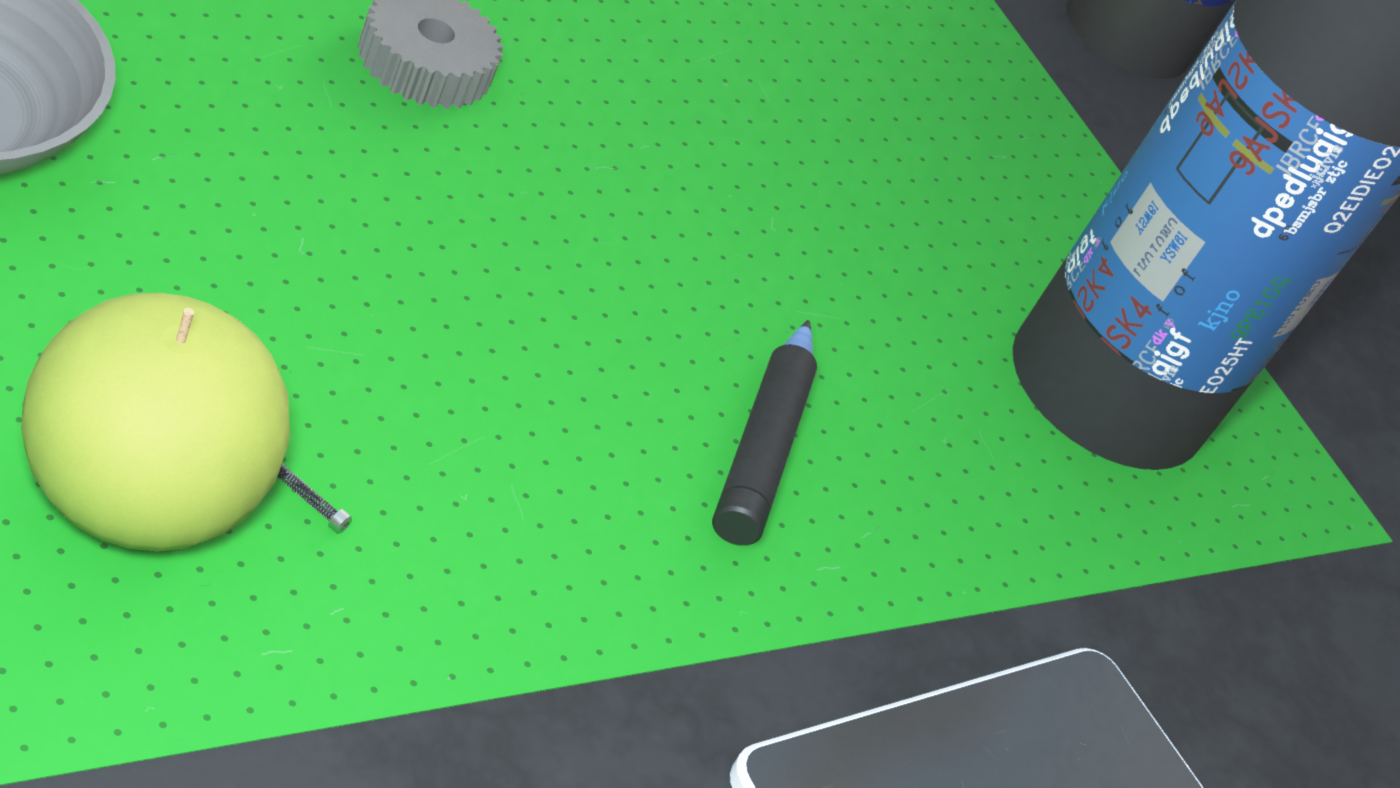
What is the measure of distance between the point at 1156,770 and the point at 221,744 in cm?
27.2

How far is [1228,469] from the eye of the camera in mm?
752

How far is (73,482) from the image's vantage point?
1.723 feet

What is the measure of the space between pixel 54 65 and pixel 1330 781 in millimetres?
451

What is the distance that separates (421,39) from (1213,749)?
0.348 m

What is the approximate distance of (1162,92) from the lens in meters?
0.915

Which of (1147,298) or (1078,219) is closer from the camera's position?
(1147,298)

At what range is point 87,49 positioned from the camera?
2.137 feet

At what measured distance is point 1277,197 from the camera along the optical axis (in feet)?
2.138

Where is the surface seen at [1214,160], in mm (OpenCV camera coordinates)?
(158, -72, 658)

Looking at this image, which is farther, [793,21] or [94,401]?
[793,21]

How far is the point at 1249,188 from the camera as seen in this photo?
2.146 feet

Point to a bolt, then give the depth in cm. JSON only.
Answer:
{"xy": [316, 501], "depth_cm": 58.8}

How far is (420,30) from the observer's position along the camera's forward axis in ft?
2.428

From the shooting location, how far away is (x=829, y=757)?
588 millimetres

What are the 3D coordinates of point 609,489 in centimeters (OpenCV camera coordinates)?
(-2.7, 2.8, 63.7)

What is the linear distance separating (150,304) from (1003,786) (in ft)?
0.879

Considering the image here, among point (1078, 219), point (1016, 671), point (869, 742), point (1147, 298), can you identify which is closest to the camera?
point (869, 742)
